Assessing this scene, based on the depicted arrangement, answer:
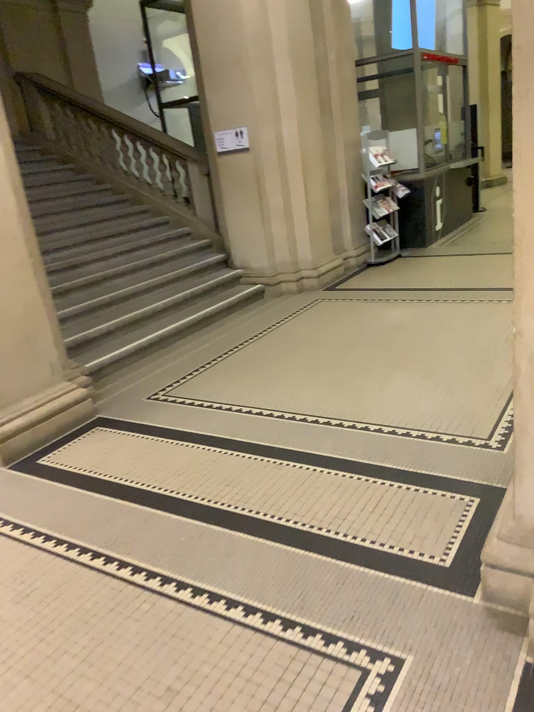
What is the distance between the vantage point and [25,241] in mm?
3639

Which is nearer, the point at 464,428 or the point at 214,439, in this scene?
the point at 464,428

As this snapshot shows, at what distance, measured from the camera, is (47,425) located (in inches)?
148

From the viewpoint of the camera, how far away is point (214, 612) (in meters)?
2.13

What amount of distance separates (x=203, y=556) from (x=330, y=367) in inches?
83.0

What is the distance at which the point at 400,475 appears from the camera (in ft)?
9.24

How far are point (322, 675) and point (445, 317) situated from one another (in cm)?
360

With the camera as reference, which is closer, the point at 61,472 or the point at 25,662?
the point at 25,662

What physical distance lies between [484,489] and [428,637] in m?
0.91

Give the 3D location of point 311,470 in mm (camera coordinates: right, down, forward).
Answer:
(233, 620, 3002)

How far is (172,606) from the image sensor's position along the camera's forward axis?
219cm

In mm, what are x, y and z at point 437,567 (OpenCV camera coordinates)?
(635, 815, 2191)

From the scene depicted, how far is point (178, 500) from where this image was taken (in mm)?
2889

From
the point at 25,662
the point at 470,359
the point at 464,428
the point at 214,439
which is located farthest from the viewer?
the point at 470,359

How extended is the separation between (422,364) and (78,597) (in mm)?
2686

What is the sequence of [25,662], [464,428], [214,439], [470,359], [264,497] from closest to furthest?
1. [25,662]
2. [264,497]
3. [464,428]
4. [214,439]
5. [470,359]

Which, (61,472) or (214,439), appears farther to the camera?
(214,439)

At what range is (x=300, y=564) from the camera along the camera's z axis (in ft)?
7.57

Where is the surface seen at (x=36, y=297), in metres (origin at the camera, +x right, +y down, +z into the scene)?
(-1.45, -0.32, 3.72)

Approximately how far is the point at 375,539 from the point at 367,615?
0.41m

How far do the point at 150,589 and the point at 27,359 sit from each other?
6.41 ft

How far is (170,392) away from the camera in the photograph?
14.1 ft

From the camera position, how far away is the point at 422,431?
3203 mm
